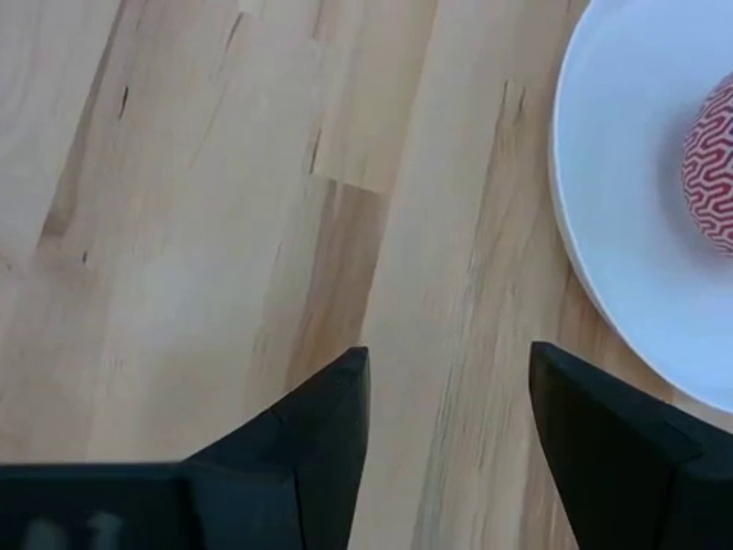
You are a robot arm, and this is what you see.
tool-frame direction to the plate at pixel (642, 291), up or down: down
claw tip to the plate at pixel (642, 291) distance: 7.6 inches
